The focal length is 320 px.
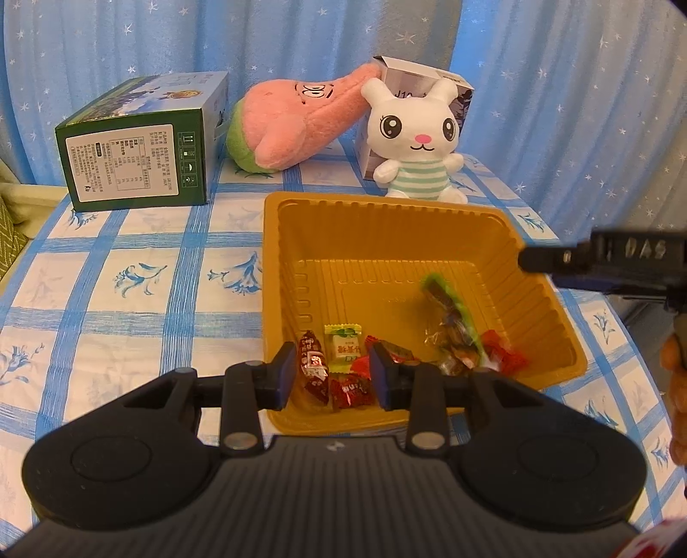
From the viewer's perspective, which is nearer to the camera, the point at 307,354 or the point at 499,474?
the point at 499,474

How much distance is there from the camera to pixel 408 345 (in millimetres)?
278

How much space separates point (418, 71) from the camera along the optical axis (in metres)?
0.373

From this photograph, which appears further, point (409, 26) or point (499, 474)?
point (409, 26)

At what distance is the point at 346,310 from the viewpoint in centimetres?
29.4

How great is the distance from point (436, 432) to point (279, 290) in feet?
0.556

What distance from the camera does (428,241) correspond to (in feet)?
1.112

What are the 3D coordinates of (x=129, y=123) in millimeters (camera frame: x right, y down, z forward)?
(-231, -166, 277)

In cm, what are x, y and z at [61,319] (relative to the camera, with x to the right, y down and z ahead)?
(-26.6, 4.7, 22.4)

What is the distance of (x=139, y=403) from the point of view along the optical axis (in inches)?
2.75

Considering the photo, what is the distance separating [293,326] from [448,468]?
0.203 meters

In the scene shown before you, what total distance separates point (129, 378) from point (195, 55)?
65.9cm

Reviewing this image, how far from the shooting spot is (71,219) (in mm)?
318

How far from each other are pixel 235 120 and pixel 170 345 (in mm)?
319

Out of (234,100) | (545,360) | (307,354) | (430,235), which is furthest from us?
(234,100)

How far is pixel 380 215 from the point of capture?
12.24 inches

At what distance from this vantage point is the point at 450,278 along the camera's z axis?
0.345m

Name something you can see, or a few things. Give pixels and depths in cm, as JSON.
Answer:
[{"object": "pink plush", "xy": [296, 125], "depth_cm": 38.1}, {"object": "orange plastic tray", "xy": [387, 202], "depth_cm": 30.8}, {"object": "green-edged snack packet", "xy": [451, 313], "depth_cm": 26.5}, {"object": "white bunny plush", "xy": [419, 142], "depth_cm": 35.6}, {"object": "green carton", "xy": [138, 163], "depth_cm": 31.2}, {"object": "grey box", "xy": [425, 82], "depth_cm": 36.9}]
